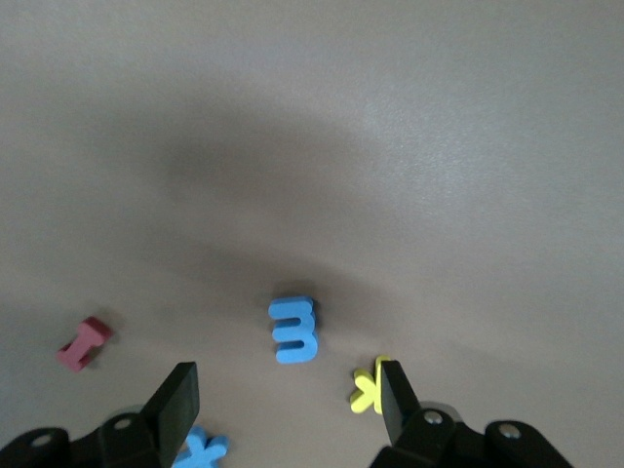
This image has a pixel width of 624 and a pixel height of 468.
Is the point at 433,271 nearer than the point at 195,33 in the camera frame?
No

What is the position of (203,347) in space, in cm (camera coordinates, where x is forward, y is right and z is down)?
(21.6, -6.4, 6.4)

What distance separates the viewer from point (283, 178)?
193 millimetres

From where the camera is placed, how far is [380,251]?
0.654ft

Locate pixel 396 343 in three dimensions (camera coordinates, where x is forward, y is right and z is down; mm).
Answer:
(211, 46, 61)

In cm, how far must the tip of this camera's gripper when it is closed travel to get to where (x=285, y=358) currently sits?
4.6

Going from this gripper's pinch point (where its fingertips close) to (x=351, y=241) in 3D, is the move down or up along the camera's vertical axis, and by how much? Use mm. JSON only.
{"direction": "up", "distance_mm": 57}

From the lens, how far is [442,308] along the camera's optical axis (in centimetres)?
20.5

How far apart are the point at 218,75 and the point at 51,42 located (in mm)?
83

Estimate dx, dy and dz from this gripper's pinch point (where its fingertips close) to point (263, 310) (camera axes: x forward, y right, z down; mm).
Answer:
(46, -17, -18)

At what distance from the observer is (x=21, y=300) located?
214 millimetres

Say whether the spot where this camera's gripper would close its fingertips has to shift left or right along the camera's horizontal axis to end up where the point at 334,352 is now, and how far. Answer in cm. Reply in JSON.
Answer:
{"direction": "right", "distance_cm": 2.3}

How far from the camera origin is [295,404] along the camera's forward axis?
8.74 inches

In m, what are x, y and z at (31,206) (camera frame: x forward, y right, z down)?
(0.201, -0.152, -0.016)

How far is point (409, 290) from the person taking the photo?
0.668 feet

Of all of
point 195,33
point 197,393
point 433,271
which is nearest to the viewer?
point 197,393

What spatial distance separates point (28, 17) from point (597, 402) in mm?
361

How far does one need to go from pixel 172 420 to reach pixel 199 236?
0.326 feet

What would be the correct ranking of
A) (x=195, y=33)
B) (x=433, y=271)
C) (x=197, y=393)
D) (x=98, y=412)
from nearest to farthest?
1. (x=197, y=393)
2. (x=195, y=33)
3. (x=433, y=271)
4. (x=98, y=412)

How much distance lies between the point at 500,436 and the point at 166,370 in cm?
18.5

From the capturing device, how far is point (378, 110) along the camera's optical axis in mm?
184

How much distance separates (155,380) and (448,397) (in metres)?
0.17

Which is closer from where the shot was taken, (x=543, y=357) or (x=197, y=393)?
(x=197, y=393)

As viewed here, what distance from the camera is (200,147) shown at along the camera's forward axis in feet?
0.63

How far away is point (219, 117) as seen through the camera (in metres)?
0.19

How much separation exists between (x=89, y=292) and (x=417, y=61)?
21.2cm

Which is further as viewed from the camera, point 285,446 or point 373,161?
point 285,446
